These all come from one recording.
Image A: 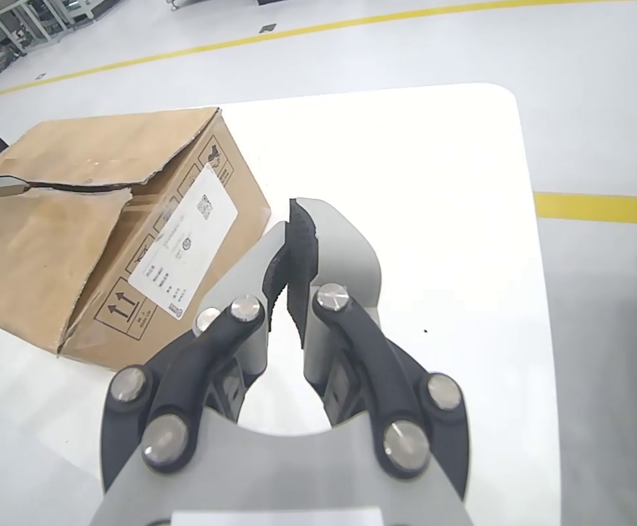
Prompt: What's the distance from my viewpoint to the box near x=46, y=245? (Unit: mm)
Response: The distance between the camera and the box near x=46, y=245 comes out to 236 mm.

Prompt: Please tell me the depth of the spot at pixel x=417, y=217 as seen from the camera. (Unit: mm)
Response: The distance between the camera and the spot at pixel x=417, y=217 comes out to 377 mm.

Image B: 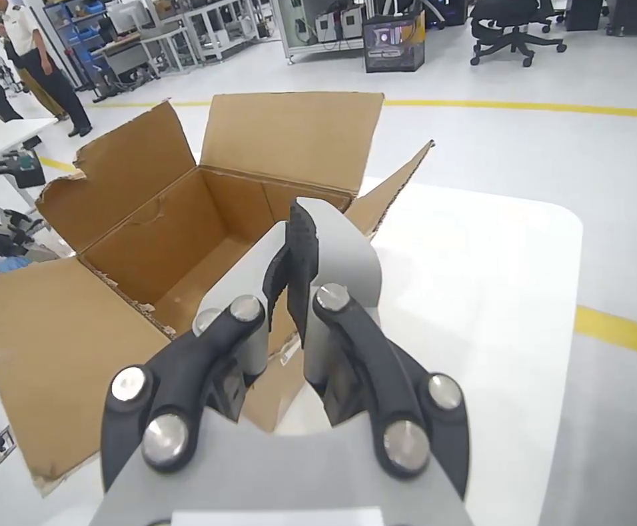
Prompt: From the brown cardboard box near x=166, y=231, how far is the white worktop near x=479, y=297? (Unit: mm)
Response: Taking depth into account, the brown cardboard box near x=166, y=231 and the white worktop near x=479, y=297 are 474 mm apart.

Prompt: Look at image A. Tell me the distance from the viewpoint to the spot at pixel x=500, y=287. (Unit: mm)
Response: The distance from the camera to the spot at pixel x=500, y=287 is 319 mm.

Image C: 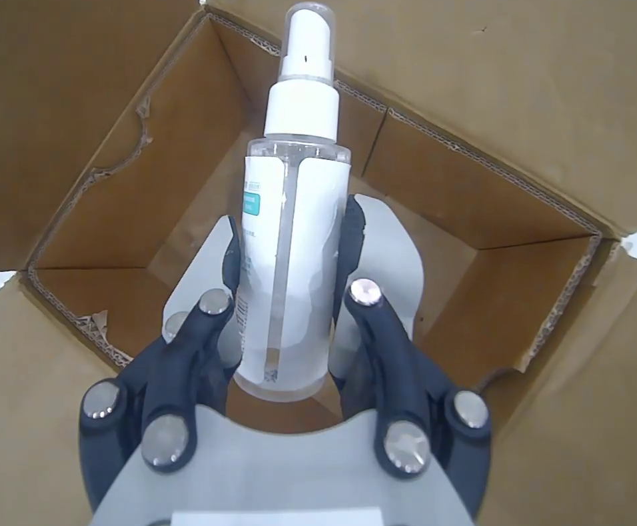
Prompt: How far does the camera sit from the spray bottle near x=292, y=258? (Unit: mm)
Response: Seen from the camera, the spray bottle near x=292, y=258 lies at a depth of 113 mm.

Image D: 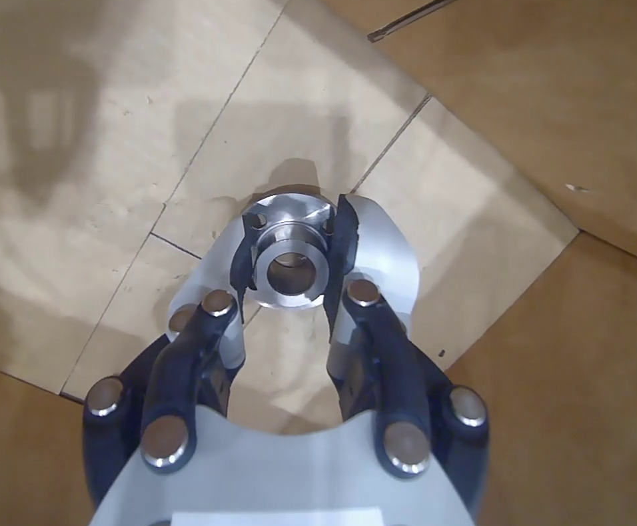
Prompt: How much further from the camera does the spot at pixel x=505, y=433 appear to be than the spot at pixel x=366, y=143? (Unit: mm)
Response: Relative to the camera, the spot at pixel x=505, y=433 is deeper than the spot at pixel x=366, y=143 by 38 mm.

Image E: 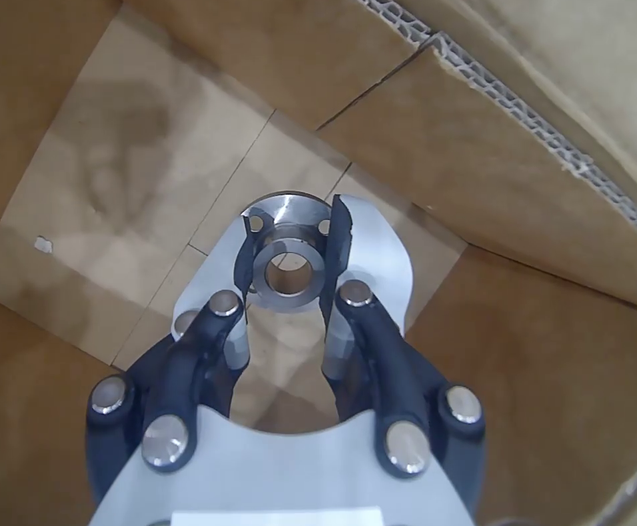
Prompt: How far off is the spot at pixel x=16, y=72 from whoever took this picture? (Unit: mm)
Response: Along the camera's viewing axis, the spot at pixel x=16, y=72 is 130 mm out.

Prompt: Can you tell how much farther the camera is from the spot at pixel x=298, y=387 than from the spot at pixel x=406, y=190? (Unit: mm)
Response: The range offset of the spot at pixel x=298, y=387 beyond the spot at pixel x=406, y=190 is 61 mm.

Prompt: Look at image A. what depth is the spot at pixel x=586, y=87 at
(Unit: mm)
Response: From the lens, the spot at pixel x=586, y=87 is about 1223 mm away.

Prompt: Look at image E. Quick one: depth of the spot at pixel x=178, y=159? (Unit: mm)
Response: From where the picture was taken, the spot at pixel x=178, y=159 is about 199 mm away.

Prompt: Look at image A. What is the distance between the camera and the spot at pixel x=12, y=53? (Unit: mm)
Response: The depth of the spot at pixel x=12, y=53 is 3679 mm.

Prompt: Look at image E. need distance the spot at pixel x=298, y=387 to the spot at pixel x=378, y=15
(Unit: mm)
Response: The 3D distance between the spot at pixel x=298, y=387 and the spot at pixel x=378, y=15 comes to 250 mm.

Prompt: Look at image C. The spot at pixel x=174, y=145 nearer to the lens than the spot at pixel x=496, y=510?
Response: no

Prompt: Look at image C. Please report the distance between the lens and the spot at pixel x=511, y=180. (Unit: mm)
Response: The distance between the camera and the spot at pixel x=511, y=180 comes out to 188 mm.

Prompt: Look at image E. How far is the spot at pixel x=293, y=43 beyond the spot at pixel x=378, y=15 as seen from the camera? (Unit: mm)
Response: The difference in camera distance, the spot at pixel x=293, y=43 minus the spot at pixel x=378, y=15, is 34 mm.

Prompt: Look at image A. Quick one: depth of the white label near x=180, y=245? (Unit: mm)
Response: The z-distance from the camera to the white label near x=180, y=245 is 273 mm.

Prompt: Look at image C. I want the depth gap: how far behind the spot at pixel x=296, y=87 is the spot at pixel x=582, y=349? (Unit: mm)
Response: From the camera, the spot at pixel x=582, y=349 is more distant than the spot at pixel x=296, y=87 by 72 mm.

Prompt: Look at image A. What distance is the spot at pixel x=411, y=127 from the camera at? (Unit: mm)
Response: From the lens, the spot at pixel x=411, y=127 is about 449 mm away.

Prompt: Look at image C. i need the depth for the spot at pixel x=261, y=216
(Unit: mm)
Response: The z-distance from the camera to the spot at pixel x=261, y=216 is 112 mm.

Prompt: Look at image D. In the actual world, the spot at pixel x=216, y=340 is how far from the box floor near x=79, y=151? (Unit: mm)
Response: The spot at pixel x=216, y=340 and the box floor near x=79, y=151 are 94 mm apart.

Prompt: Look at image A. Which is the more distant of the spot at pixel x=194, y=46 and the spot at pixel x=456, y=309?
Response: Comparing the spot at pixel x=194, y=46 with the spot at pixel x=456, y=309, the object at greater depth is the spot at pixel x=194, y=46.

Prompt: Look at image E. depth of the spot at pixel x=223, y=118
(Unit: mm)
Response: The spot at pixel x=223, y=118 appears at a camera distance of 196 mm.

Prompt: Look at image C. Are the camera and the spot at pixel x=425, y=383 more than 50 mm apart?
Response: yes

